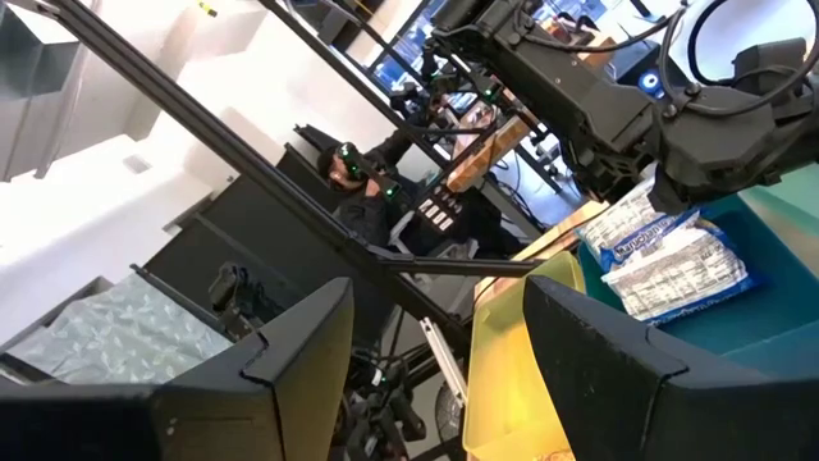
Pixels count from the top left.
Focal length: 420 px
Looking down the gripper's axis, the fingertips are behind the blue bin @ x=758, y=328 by 22.8 centimeters.
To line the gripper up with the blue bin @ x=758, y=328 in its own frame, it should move 31.2 centimeters right and 16.6 centimeters down.
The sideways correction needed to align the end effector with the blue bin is 31.2 centimeters right.
